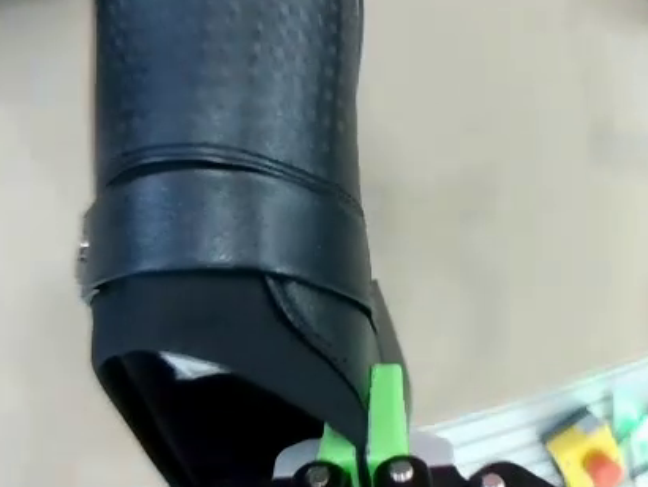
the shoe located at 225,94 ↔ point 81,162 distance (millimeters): 318
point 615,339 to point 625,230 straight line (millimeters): 104
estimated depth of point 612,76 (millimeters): 423
